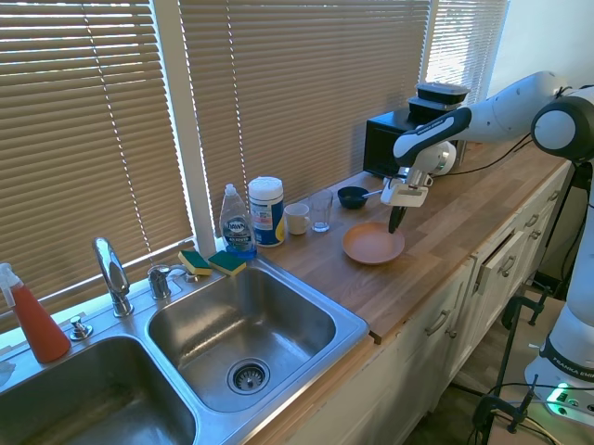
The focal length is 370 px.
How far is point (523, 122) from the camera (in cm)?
76.7
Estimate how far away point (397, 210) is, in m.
1.180
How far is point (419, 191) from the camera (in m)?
1.203
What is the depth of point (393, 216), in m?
1.196
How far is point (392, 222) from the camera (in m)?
1.207
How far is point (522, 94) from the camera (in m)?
0.741
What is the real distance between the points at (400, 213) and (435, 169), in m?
0.208
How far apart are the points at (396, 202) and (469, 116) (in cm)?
35.7
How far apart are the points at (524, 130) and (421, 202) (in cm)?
46.9
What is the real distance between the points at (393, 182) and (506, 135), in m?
0.349
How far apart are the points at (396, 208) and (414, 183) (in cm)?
9.8
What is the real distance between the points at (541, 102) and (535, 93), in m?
0.021
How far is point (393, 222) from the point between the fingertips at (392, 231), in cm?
3.9
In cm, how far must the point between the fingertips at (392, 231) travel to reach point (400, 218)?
5.2
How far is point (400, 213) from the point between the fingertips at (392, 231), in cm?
6.7
